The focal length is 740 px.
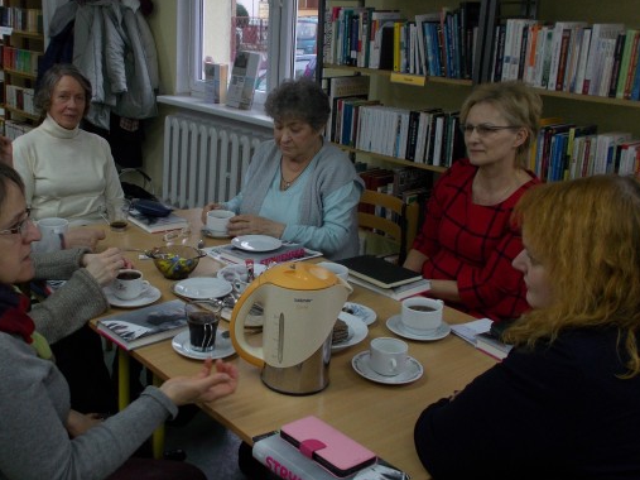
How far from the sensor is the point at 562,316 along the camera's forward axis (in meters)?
1.18

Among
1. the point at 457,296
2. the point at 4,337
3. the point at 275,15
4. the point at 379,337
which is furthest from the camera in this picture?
the point at 275,15

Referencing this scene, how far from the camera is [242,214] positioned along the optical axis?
108 inches

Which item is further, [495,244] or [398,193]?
[398,193]

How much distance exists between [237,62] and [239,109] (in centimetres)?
29

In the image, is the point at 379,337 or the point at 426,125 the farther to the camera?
the point at 426,125

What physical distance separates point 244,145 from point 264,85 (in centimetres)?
41

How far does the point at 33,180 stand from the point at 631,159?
2167 mm

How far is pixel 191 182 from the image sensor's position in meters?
4.69

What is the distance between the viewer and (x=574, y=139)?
2741 mm

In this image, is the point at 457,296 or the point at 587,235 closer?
the point at 587,235

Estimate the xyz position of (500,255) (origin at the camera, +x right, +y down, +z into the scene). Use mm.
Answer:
(542, 47, 2297)

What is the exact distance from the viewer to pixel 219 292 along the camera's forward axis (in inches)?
76.3

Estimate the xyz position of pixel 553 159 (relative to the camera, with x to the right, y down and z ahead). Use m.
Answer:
(0.85, -0.30, 2.80)

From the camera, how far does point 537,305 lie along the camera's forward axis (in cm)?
133

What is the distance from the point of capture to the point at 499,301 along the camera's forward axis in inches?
88.8

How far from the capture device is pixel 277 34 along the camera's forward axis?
418 cm

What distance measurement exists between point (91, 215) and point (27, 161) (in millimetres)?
320

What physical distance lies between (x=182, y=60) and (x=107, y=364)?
7.89 feet

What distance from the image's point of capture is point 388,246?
146 inches

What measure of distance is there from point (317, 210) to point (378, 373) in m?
1.10

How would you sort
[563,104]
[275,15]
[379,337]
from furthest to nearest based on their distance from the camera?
1. [275,15]
2. [563,104]
3. [379,337]

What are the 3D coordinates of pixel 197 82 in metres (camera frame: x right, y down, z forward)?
(-0.81, -1.04, 4.85)
